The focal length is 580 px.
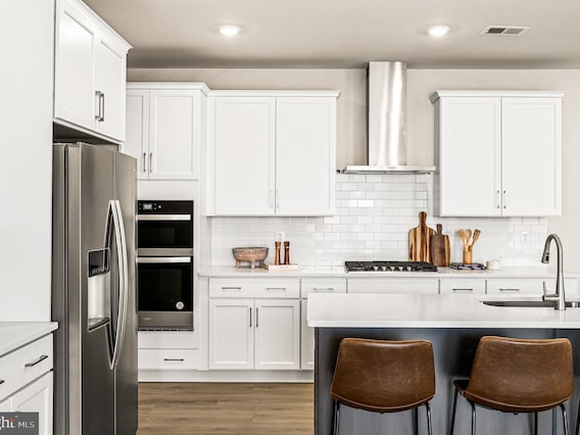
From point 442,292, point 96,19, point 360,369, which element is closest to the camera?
point 360,369

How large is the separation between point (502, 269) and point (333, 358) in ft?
9.10

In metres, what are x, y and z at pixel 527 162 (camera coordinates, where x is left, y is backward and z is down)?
(-2.03, -4.94, -0.47)

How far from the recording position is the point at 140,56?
5004mm

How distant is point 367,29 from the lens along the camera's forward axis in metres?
4.24

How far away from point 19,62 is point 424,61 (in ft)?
11.6

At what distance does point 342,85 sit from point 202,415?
3101 millimetres

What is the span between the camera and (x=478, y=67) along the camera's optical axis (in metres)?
5.29

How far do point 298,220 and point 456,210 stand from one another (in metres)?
1.40

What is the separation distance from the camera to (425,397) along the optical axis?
8.56ft

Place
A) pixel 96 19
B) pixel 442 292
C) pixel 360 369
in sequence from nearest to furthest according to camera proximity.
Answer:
pixel 360 369 → pixel 96 19 → pixel 442 292

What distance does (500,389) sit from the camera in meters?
2.59

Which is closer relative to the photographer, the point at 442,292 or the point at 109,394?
the point at 109,394

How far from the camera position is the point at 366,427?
2.91 metres

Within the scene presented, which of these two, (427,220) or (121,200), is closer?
(121,200)

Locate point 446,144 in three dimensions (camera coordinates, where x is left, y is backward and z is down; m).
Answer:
(-1.35, -4.98, -0.63)

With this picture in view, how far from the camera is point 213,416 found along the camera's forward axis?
3974mm

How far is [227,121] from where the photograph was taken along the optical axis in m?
4.97

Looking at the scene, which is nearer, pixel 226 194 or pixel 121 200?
pixel 121 200

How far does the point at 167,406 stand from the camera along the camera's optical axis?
4172 mm

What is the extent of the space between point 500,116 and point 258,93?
2.08 metres

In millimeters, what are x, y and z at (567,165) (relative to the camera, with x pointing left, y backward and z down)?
(-2549, -5317, -474)

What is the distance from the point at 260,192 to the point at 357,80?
142 cm
